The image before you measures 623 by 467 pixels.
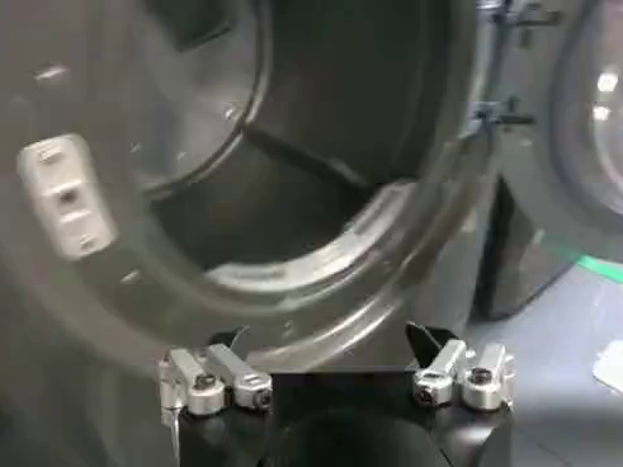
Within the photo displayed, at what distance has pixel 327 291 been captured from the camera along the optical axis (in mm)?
503

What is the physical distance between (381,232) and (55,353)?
0.375 m

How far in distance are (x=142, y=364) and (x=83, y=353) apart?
0.158 feet

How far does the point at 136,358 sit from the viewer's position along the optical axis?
1.111ft

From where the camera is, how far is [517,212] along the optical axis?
30.43 inches

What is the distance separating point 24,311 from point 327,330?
0.306 m

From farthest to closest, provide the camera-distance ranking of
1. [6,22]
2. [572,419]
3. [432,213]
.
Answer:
[572,419], [432,213], [6,22]

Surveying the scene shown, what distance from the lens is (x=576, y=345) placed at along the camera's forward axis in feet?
3.055

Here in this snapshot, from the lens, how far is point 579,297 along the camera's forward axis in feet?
3.356

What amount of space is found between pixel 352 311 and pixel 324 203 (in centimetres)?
13.7

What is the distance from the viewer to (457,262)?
68.1 centimetres

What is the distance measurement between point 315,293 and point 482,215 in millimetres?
350

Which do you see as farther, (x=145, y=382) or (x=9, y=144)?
(x=145, y=382)

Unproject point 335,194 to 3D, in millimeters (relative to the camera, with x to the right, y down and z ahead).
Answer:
(29, -46, 506)

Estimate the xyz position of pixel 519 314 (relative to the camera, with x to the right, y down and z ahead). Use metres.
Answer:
(0.498, 0.193, 0.992)

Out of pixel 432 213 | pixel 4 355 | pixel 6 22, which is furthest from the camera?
pixel 432 213

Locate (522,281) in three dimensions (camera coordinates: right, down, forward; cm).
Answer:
(45.6, 10.3, 89.8)

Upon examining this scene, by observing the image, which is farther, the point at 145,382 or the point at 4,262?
the point at 145,382

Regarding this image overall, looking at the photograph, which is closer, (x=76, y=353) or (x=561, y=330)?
(x=76, y=353)

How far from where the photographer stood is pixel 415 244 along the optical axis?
54.1 cm

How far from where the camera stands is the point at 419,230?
1.783ft

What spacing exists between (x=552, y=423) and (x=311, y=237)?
682mm

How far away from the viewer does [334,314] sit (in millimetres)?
503
